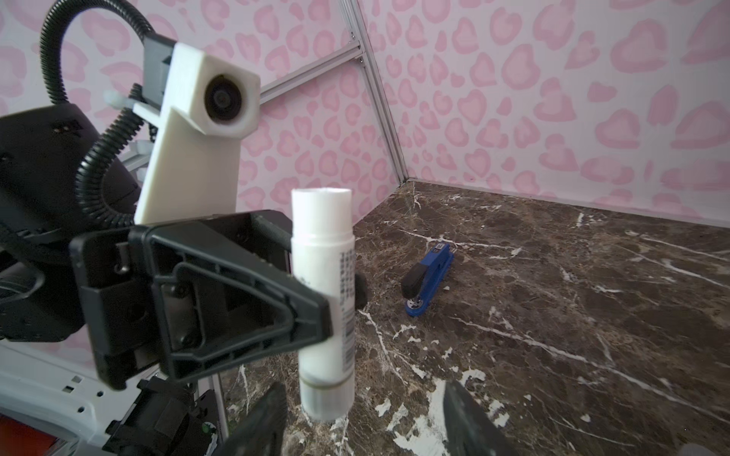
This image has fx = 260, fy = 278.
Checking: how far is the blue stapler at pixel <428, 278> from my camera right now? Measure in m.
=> 0.468 m.
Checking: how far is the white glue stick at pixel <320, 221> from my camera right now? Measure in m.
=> 0.092 m.
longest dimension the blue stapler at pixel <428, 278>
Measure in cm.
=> Somewhere around 14.3 cm.
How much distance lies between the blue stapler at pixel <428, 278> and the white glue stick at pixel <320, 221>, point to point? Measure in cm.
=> 40.9 cm or so.
